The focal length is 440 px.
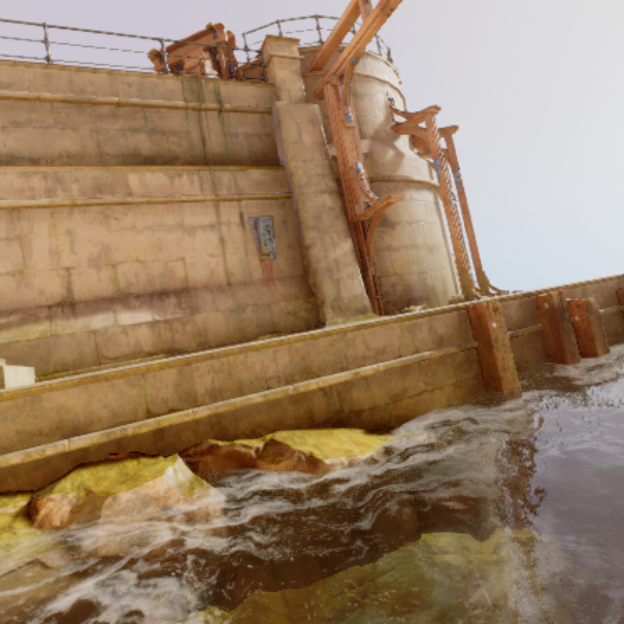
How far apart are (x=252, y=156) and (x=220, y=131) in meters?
0.85

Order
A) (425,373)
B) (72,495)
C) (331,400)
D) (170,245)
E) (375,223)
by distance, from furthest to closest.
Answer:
(375,223) → (170,245) → (425,373) → (331,400) → (72,495)

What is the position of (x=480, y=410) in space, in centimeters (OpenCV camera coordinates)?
(288, 166, 761)

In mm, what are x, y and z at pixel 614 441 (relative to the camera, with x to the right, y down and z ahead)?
(4581, 1931, 6671)

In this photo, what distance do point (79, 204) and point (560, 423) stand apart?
375 inches

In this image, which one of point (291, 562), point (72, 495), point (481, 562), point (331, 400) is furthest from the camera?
point (331, 400)

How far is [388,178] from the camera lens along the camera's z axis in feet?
33.9

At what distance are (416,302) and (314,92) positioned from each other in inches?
226

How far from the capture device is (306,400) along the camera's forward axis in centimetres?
640

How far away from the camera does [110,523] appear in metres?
4.68

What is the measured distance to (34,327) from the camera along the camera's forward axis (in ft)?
24.4

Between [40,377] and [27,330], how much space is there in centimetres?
82

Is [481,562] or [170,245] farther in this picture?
[170,245]

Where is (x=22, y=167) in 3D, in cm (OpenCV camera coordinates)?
(-502, -254, 781)

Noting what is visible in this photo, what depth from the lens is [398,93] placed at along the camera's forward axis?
479 inches

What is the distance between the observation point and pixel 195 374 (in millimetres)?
5851

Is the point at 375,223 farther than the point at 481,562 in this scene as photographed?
Yes

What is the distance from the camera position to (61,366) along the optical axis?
7.40 metres

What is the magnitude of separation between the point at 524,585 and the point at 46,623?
4.01 metres

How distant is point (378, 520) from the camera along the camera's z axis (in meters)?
5.73

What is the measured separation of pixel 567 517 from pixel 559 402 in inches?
158

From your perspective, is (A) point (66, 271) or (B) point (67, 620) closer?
(B) point (67, 620)

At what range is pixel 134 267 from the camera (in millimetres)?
8370
